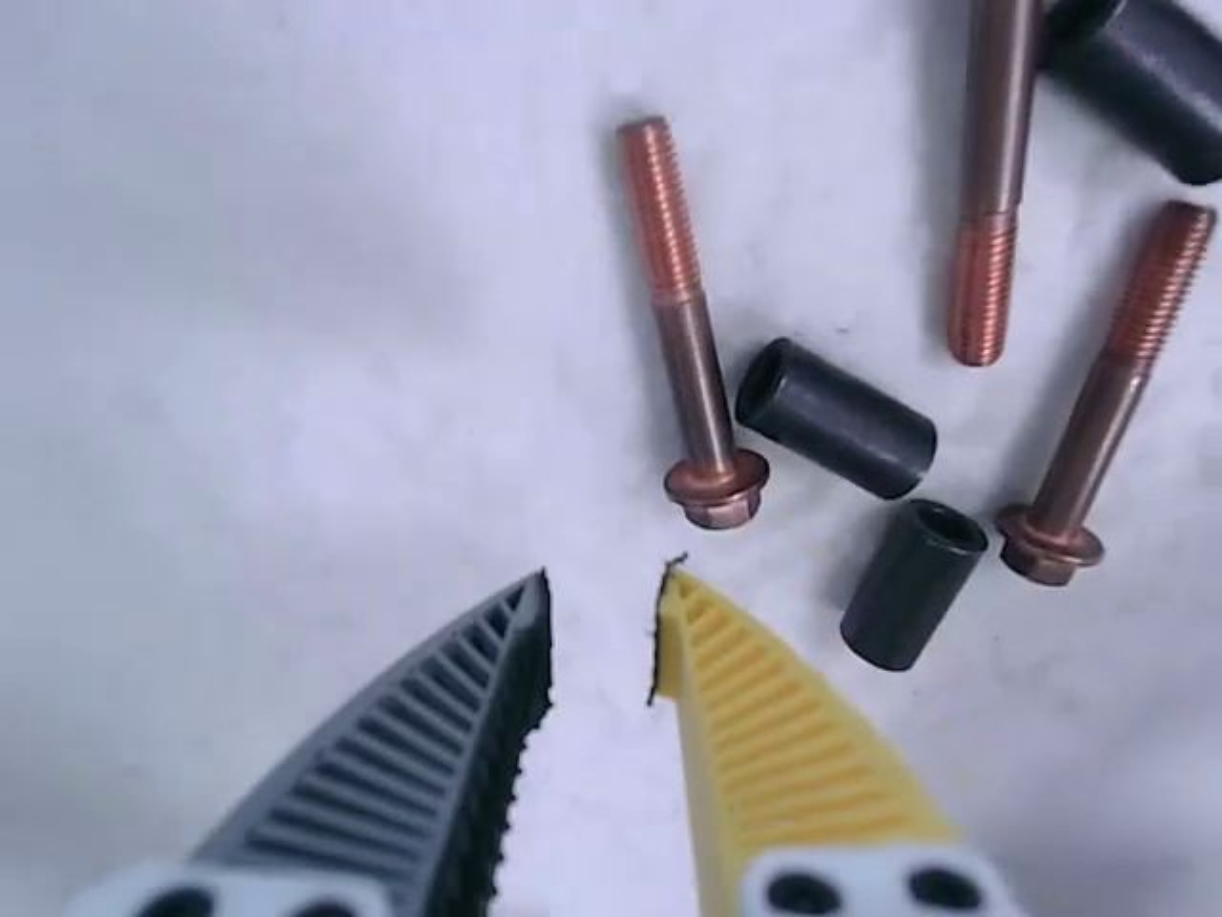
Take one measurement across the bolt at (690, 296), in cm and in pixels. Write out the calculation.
Actual size ~ 7.3 cm
Opposite edges: (665, 121), (723, 527)
Apparent size = sqrt((723 - 665)**2 + (527 - 121)**2) = 410 px
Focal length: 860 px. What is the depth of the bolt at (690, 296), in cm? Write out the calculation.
Depth = focal length * actual size / apparent size = 860 * 7.3 / 410 = 15.3 cm
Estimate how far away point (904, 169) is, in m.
0.148
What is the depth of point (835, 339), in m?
0.162
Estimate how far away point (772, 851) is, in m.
0.080
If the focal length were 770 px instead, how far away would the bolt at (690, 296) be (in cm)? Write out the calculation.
Depth = focal length * actual size / apparent size = 770 * 7.3 / 410 = 13.7 cm
